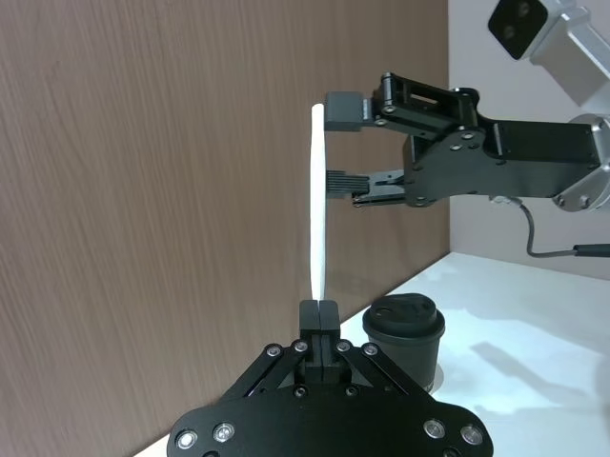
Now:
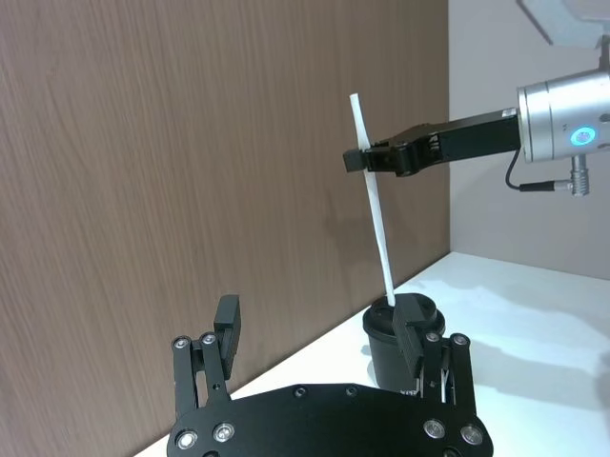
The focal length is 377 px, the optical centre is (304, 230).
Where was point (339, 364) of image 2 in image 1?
hidden
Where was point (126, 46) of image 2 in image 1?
[126, 46]
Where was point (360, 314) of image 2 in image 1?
[360, 314]
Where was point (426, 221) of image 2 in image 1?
[426, 221]
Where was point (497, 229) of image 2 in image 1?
[497, 230]
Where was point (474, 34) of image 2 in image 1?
[473, 35]
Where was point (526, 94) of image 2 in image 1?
moved
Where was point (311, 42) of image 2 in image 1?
[310, 42]
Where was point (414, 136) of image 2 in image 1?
moved
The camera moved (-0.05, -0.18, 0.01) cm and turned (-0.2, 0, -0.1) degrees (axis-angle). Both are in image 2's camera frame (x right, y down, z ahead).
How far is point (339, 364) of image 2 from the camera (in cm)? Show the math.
In image 1: hidden, so can't triangulate
Depth ~ 51.0 cm
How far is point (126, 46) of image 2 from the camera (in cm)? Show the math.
In image 1: (126, 46)
Lens distortion: small
With the camera's turn undone = (126, 46) rotated by (0.2, 0, 0.1) degrees = (126, 44)
Parallax in y = 44 - 46 = -2 px, too small to triangulate
Depth ~ 33.4 cm
